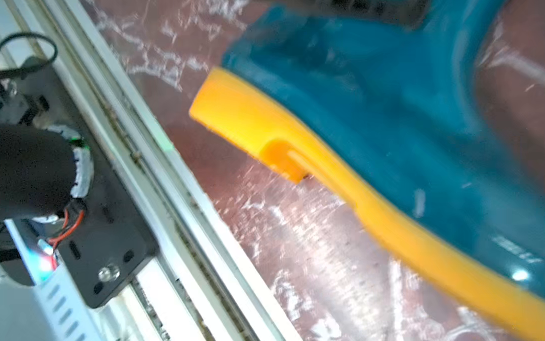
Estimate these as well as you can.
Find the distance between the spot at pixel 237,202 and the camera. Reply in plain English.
Depth: 24.8 cm.
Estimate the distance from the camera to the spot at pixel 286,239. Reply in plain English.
Maybe 22.9 cm.
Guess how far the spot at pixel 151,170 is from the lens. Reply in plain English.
The depth is 28.3 cm.
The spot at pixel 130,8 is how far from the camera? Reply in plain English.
I'd estimate 30.4 cm.
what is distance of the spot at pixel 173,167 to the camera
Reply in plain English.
It's roughly 27.5 cm from the lens.
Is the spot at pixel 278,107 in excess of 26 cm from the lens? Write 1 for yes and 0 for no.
0
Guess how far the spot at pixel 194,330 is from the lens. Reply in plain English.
I'd estimate 25.5 cm.
